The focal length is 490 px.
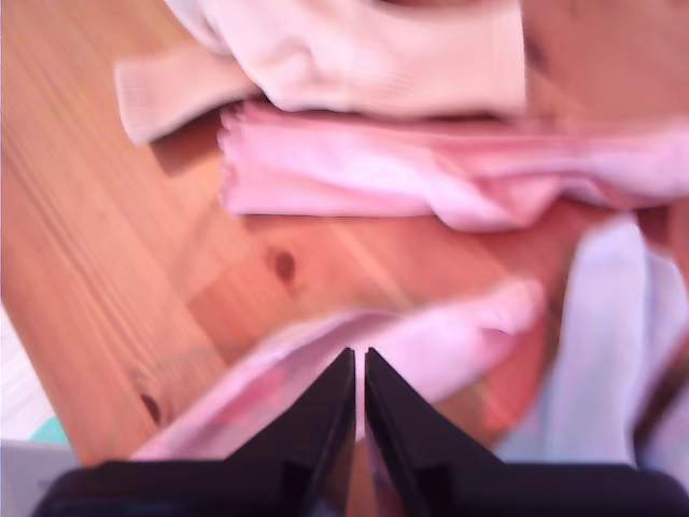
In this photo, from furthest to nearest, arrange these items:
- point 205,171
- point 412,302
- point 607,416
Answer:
point 205,171 → point 412,302 → point 607,416

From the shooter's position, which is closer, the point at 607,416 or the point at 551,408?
the point at 607,416

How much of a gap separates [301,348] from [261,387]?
2.7cm

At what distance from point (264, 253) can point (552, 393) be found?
15.7cm

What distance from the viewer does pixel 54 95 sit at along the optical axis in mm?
328

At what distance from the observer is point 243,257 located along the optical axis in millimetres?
266

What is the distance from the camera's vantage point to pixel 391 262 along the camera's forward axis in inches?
9.90

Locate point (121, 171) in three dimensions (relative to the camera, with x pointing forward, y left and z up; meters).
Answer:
(0.299, 0.141, 0.055)

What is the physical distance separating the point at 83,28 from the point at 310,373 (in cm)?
29.6

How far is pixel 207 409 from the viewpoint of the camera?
0.761 ft

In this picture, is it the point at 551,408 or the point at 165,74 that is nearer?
the point at 551,408

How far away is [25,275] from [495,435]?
27.3cm

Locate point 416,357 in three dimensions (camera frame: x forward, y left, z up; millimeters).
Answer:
(211, -28, -41)

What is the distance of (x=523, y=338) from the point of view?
229 millimetres

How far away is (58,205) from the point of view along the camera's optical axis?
0.980 ft

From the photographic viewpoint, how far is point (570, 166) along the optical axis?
0.22 meters

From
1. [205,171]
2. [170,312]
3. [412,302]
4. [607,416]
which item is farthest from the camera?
[205,171]

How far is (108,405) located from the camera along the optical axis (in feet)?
0.83

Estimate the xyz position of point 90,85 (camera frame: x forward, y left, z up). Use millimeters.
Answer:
(325, 173, 116)

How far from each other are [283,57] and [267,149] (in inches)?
2.08

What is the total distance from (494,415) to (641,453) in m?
0.06

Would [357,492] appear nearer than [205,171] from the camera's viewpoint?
Yes

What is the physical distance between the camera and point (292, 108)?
0.892 ft
